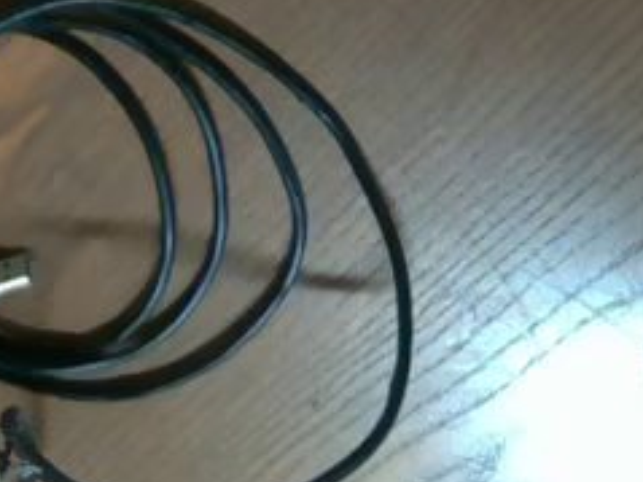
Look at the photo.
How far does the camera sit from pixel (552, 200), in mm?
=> About 264 millimeters
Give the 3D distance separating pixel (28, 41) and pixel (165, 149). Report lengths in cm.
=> About 5.3 centimeters
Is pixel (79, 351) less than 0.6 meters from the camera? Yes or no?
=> Yes
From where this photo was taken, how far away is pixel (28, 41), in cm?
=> About 27.5 centimeters
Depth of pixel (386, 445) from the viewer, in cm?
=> About 29.8 centimeters
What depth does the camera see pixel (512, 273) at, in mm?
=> About 273 millimeters
